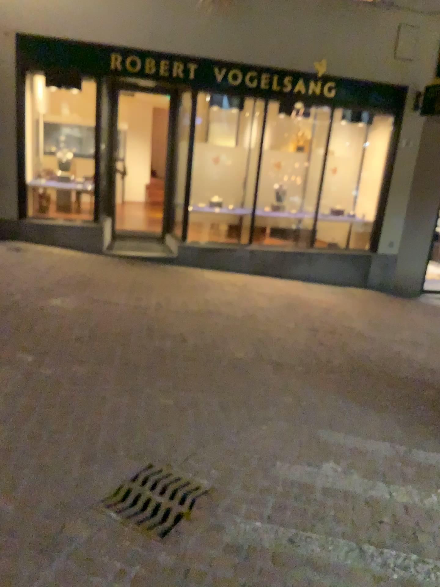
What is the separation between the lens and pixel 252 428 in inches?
127

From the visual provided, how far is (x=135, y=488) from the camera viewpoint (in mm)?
2395

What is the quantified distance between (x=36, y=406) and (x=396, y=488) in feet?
7.05

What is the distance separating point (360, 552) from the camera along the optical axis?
7.00 ft

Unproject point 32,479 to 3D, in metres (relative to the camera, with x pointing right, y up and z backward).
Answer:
(-0.87, -0.90, -2.30)

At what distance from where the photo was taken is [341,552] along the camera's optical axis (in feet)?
6.94

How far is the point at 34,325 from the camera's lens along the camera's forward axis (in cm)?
439

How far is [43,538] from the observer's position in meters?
1.95

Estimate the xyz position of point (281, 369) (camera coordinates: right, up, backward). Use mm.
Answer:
(574, -750, -4504)

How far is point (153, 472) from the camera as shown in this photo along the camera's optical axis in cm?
256

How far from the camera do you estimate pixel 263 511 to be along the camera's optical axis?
235cm

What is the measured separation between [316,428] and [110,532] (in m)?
1.76

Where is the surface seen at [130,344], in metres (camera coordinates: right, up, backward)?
(-0.79, -0.51, -4.42)

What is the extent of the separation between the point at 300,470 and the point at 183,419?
2.68 ft

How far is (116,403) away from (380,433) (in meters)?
1.88

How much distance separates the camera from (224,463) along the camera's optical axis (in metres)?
2.76
